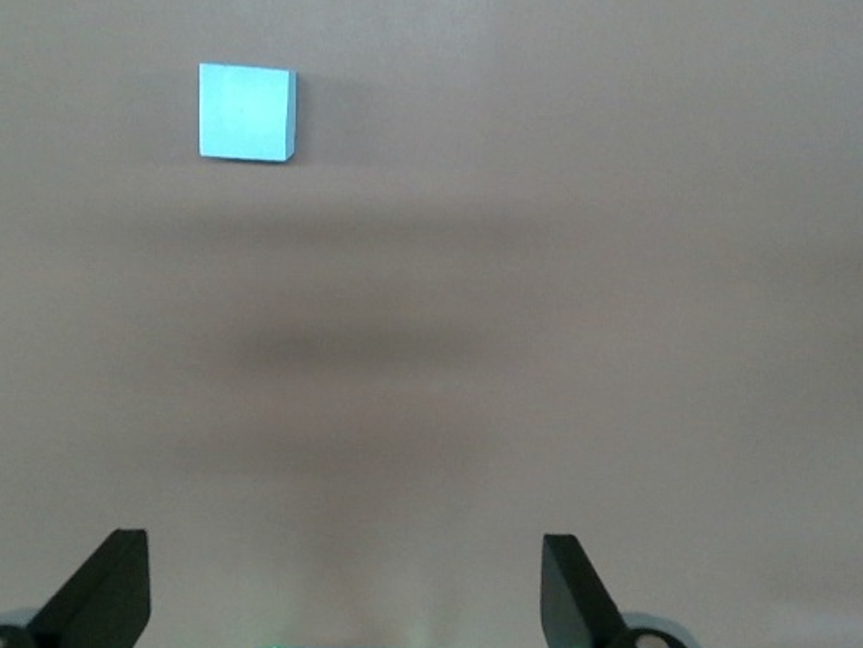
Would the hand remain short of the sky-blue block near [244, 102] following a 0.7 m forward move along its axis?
no
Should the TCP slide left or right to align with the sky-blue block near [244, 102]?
left
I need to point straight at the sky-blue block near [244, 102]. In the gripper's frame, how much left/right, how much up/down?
left 0.090 m; up 0.168 m
